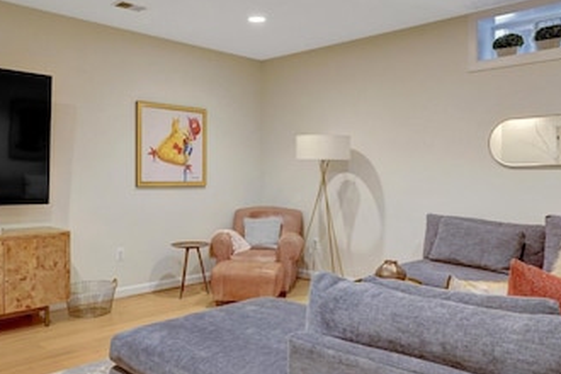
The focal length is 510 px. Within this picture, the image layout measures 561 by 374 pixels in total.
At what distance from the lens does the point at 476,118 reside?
14.2 ft

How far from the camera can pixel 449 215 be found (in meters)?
4.47

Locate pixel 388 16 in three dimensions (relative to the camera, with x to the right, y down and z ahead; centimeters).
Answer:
(89, -141, 424)

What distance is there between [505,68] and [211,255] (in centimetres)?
300

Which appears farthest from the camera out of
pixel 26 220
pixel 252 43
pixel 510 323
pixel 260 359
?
pixel 252 43

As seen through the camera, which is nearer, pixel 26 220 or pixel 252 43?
pixel 26 220

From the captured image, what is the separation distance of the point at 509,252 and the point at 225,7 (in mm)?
2854

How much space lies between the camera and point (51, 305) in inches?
160

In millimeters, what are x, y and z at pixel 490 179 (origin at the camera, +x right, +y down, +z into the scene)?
(1738, -62, 4241)

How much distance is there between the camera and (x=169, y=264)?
512cm

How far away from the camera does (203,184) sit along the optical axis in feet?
17.7

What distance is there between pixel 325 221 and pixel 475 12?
2.44m

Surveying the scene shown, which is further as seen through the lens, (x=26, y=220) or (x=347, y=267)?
(x=347, y=267)

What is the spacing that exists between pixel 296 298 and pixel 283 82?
2510 millimetres

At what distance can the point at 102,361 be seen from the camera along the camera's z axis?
313 centimetres

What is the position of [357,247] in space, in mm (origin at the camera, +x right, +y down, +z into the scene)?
(781, 612, 5147)

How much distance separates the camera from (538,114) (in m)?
4.00

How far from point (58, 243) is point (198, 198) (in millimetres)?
1757

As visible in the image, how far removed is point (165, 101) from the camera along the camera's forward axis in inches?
199

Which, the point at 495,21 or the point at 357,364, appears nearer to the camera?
the point at 357,364

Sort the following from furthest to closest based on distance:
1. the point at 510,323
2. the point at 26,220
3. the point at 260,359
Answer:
the point at 26,220 → the point at 260,359 → the point at 510,323

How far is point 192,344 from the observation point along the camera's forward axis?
7.03 ft

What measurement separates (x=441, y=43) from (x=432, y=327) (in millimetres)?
3719
